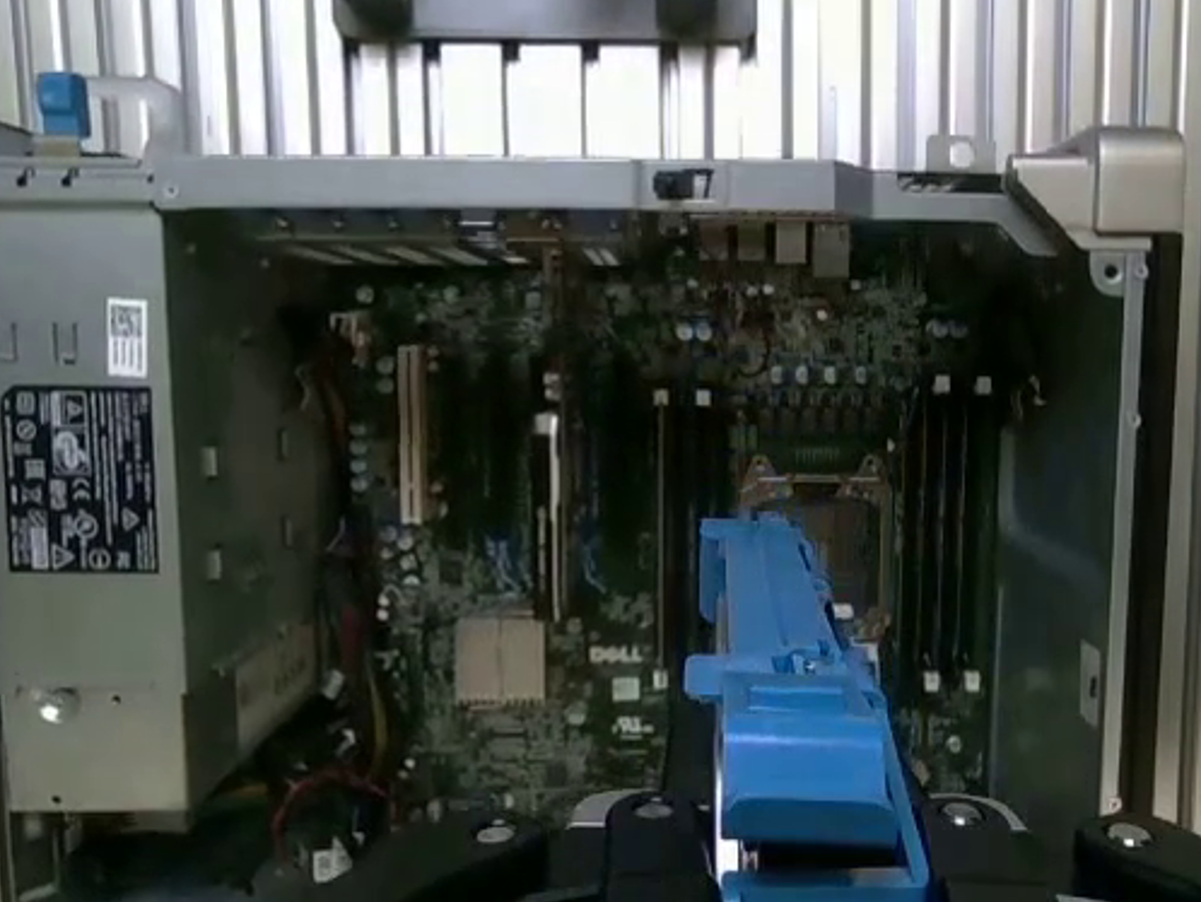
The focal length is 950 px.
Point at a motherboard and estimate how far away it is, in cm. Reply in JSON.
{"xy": [567, 401], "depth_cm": 41.5}
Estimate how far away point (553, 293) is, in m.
0.46
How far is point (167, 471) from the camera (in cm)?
31.9
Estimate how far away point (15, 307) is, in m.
0.31
